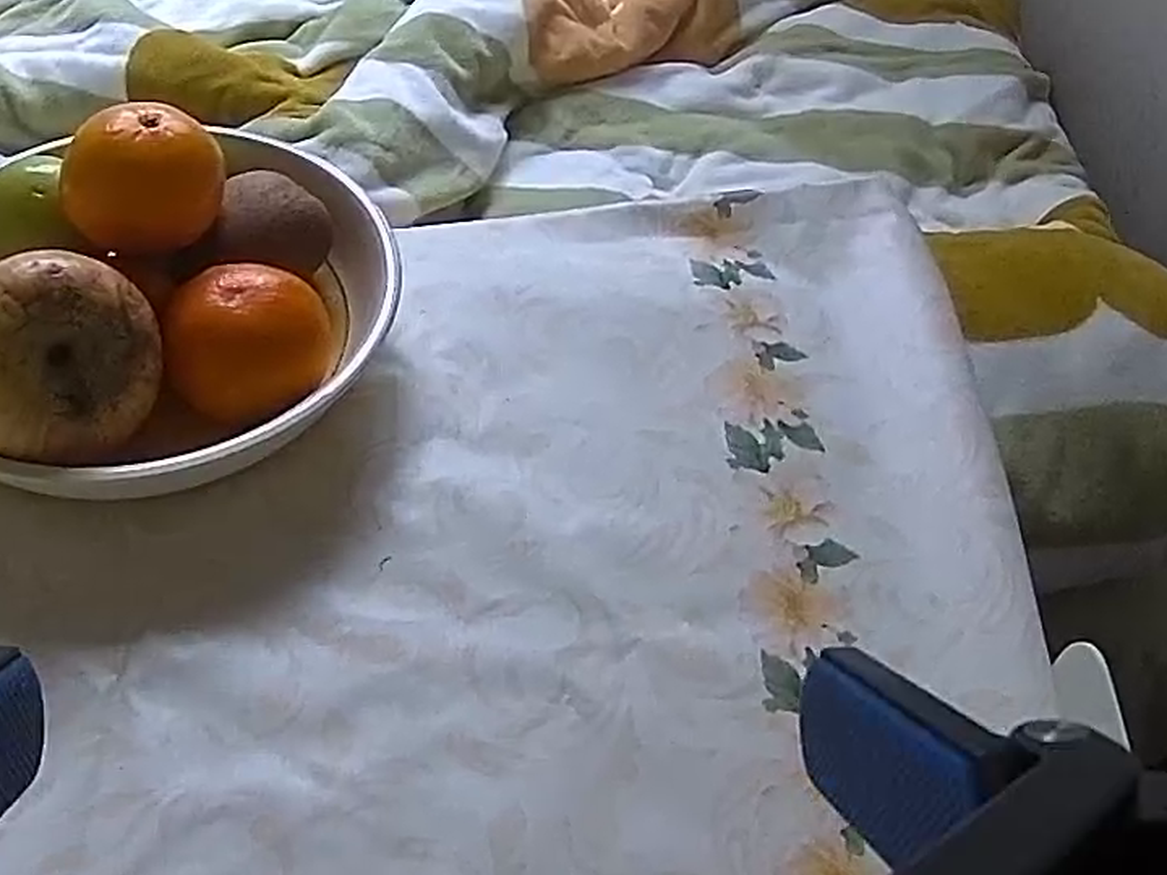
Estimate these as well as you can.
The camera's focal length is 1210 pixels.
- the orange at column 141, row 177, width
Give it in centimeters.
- approx. 5.8 cm
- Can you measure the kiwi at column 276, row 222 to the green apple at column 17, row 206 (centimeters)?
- approx. 9.6 cm
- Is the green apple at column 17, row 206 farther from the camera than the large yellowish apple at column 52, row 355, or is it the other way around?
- the green apple
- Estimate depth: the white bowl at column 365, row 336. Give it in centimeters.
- approx. 40.0 cm
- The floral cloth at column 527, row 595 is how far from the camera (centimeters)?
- approx. 36.4 cm
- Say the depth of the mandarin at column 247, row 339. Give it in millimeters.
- approx. 381 mm
